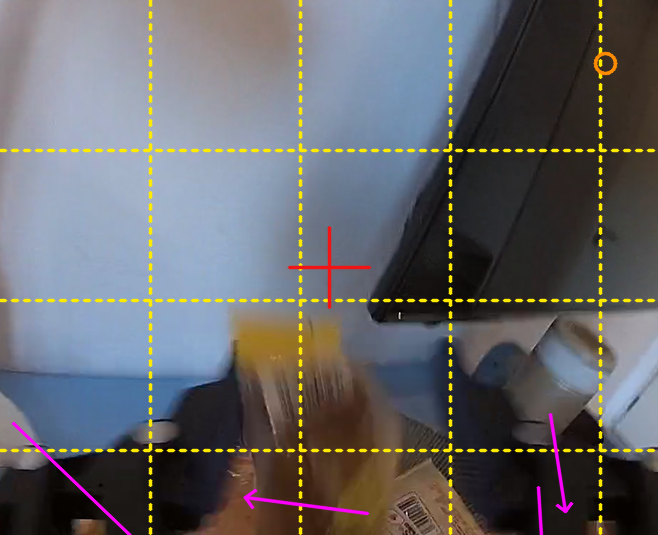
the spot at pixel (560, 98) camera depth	26 centimeters
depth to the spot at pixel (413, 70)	31 centimeters
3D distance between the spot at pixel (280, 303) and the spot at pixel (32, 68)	27 centimeters
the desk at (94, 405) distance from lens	31 centimeters
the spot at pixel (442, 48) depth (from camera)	31 centimeters
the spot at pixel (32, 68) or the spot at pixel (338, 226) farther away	The spot at pixel (338, 226)
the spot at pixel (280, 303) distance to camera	39 centimeters
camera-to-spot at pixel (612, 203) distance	38 centimeters
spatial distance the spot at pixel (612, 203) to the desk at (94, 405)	52 centimeters
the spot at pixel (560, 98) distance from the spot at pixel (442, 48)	10 centimeters
